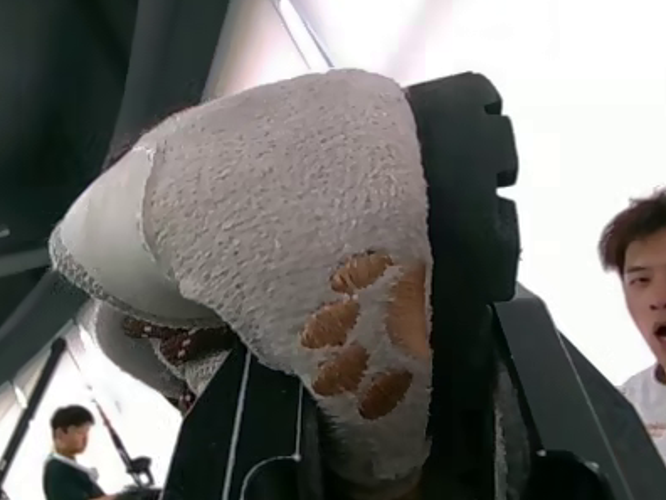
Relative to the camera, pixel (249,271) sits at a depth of 72mm.
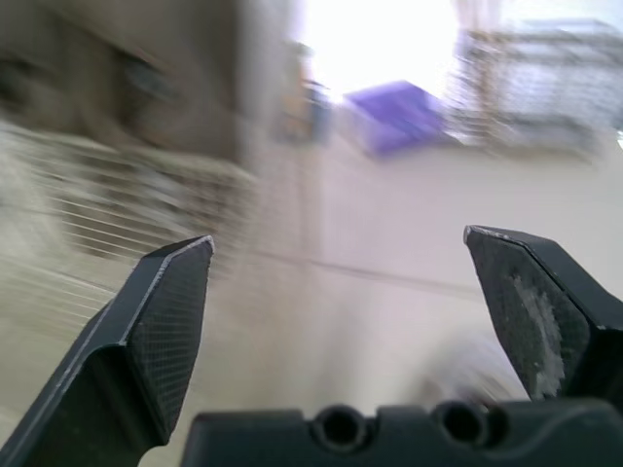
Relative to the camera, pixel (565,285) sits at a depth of 64mm.
